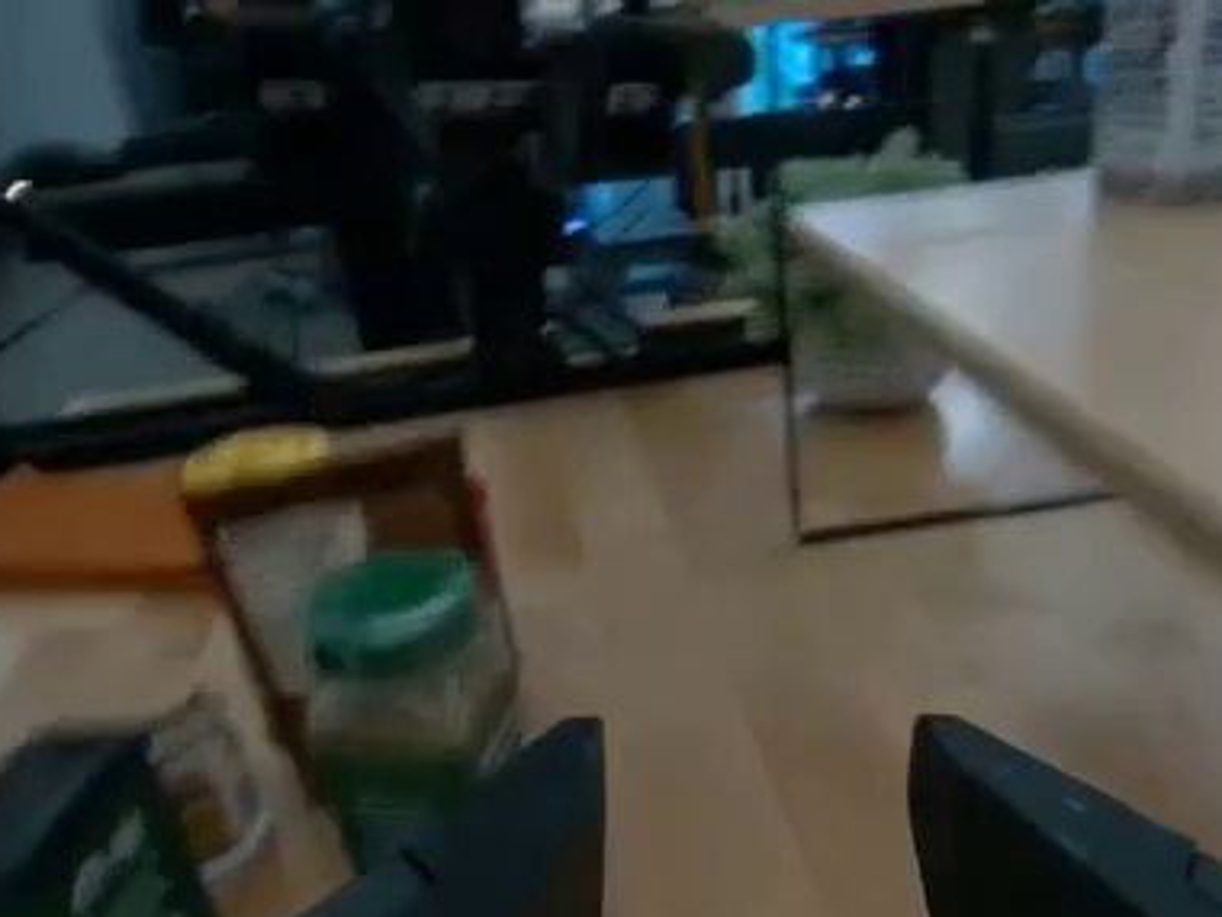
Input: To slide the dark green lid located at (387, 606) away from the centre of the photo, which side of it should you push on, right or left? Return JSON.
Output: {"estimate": "right"}
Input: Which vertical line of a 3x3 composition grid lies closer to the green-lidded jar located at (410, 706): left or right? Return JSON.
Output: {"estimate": "left"}
